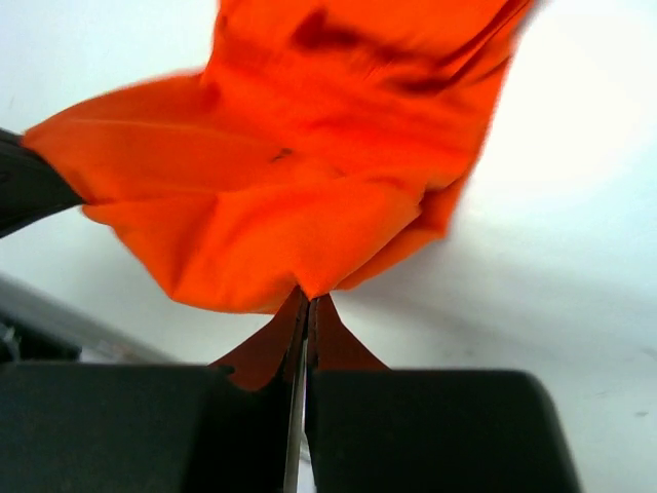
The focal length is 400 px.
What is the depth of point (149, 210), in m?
0.160
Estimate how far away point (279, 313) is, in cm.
11.4
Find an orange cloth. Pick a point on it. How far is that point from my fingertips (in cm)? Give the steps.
Where the fingertips would meet: at (311, 297), depth ≈ 14.9 cm
Orange cloth: at (304, 161), depth ≈ 26.2 cm
Ahead = object depth - fingertip depth = 26.2 - 14.9 = 11.3 cm
Right of the fingertips ≈ -1.0 cm
Down from the fingertips ≈ -7.6 cm
Distance = √(ahead² + right² + down²) = √(11.3² + (-1.0)² + (-7.6)²) = 13.7 cm
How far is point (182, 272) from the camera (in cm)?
16.1
